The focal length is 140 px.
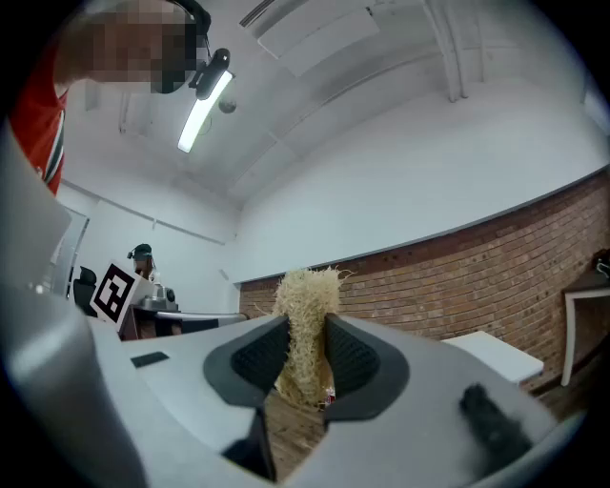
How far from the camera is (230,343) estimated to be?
0.180ft

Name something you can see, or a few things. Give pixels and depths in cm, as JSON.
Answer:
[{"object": "sponge", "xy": [308, 324], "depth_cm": 10.0}]

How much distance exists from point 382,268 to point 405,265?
0.610 ft

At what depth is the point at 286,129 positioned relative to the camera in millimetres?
1720

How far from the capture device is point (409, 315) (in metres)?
0.865

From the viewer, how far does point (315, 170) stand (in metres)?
1.805

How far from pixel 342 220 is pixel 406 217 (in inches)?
22.00

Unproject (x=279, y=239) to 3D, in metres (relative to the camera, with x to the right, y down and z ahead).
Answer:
(-0.345, -0.062, 1.836)

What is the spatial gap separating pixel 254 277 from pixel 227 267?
879 mm

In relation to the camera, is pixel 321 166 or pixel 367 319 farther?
pixel 321 166

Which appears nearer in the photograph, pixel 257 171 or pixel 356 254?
pixel 356 254

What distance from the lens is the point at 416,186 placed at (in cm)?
95.7

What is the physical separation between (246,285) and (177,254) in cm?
125.2

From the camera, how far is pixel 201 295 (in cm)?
195.7

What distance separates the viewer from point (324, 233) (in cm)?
141.5

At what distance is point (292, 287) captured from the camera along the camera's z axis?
109 mm

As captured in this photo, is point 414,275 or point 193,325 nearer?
point 193,325

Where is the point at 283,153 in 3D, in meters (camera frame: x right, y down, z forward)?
(-0.366, -1.451, 2.063)
